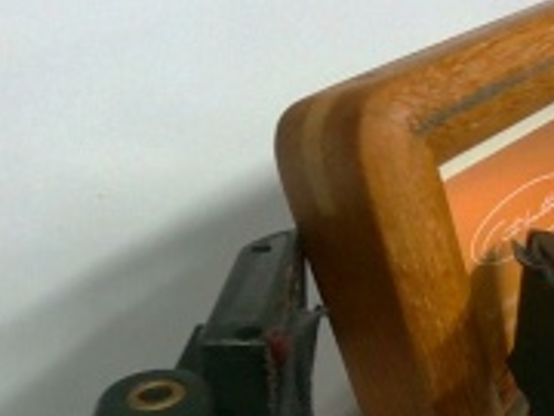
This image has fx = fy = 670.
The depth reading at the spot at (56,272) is 159 mm.
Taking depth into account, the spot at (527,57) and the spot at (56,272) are 113 mm apart.
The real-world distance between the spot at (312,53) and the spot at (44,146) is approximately 91 mm.
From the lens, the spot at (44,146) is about 179 mm away.
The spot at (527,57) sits 97 mm from the camera.
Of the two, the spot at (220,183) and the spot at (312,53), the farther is the spot at (312,53).
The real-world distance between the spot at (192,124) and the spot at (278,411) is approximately 129 mm.
